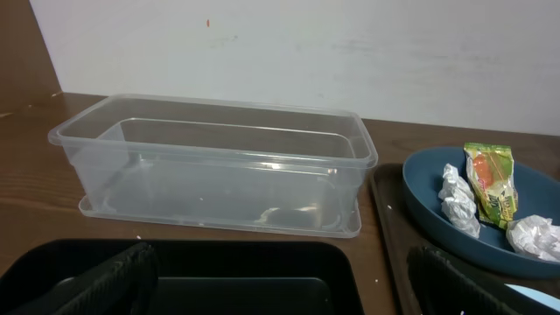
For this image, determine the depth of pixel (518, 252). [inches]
11.5
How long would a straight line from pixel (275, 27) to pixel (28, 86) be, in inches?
20.1
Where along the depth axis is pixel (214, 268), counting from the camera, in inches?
10.3
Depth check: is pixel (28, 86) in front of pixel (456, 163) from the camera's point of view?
No
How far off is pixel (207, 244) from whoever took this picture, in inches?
9.9
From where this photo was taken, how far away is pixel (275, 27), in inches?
20.7
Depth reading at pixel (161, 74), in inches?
23.4
